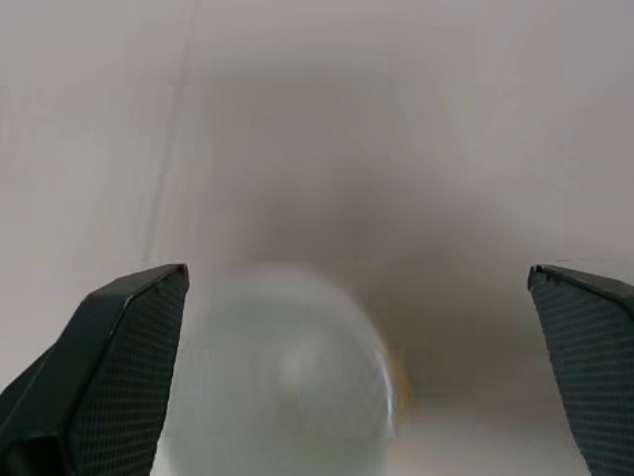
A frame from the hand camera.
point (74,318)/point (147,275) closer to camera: point (74,318)
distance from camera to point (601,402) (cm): 8.2
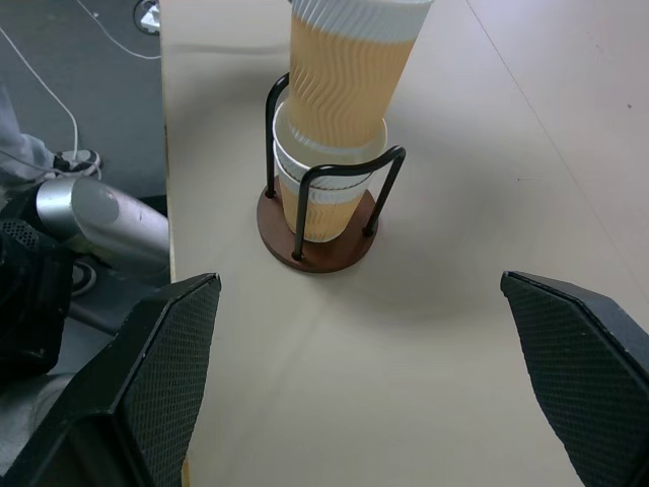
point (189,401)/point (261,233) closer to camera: point (189,401)
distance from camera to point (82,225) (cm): 45.5
